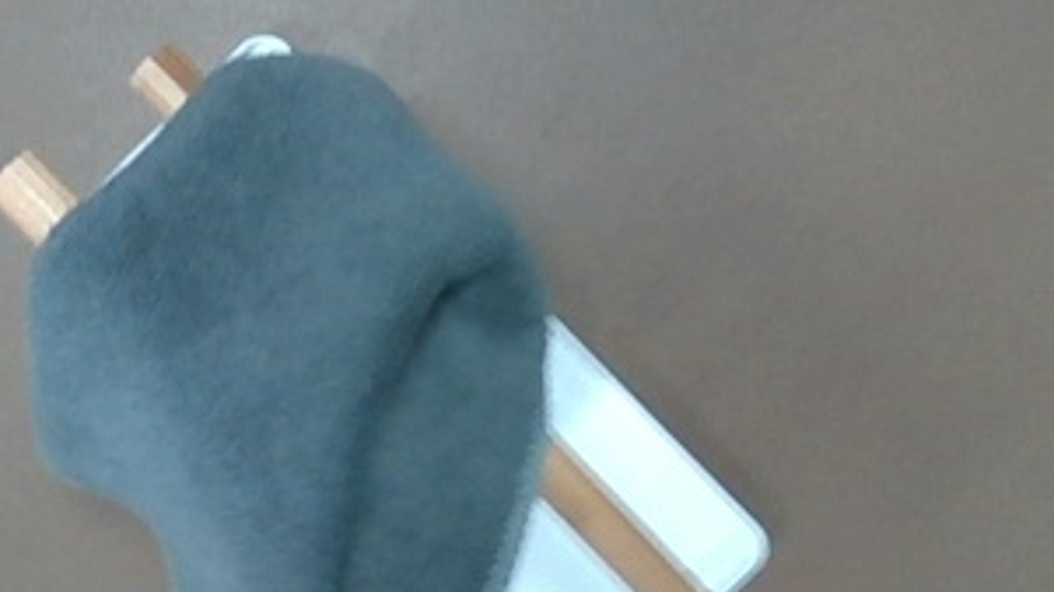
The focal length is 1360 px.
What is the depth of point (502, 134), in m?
0.442
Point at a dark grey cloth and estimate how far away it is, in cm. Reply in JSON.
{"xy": [292, 313], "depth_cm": 30.1}
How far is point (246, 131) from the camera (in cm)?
31.9
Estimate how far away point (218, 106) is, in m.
0.322
